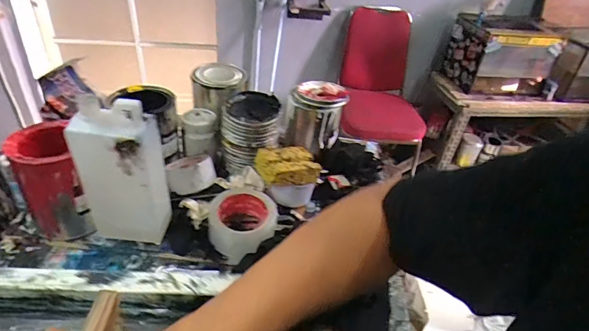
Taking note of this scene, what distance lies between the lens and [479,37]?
1850 millimetres

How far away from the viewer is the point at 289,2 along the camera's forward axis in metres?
1.767

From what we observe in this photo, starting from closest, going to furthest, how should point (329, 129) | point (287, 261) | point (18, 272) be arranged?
point (287, 261)
point (18, 272)
point (329, 129)

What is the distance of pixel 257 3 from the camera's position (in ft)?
5.917

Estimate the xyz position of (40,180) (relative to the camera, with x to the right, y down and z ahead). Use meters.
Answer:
(-0.338, 0.020, 0.506)

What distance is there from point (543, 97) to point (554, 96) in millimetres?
68

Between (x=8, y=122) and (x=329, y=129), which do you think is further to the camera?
(x=8, y=122)

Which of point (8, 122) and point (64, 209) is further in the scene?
point (8, 122)

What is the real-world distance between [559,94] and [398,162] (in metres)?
0.885

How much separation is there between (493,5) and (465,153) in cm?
78.8

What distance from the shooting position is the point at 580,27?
2.088 meters

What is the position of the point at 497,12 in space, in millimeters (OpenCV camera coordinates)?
(1048, -786, 1964)

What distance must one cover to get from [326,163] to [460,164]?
65.17 inches

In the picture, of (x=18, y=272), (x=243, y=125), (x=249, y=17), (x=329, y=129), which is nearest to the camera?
(x=18, y=272)

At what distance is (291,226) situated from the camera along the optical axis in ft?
2.083

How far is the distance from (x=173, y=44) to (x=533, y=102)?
6.441ft

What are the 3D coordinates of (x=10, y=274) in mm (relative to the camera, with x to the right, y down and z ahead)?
(-344, 133, 463)

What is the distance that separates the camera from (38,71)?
6.728 ft

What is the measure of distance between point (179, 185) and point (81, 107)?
20.5 centimetres

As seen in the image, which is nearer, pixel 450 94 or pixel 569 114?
pixel 450 94

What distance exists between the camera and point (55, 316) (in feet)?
1.462

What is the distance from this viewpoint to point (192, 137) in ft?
2.244

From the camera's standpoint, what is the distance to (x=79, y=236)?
57.1cm
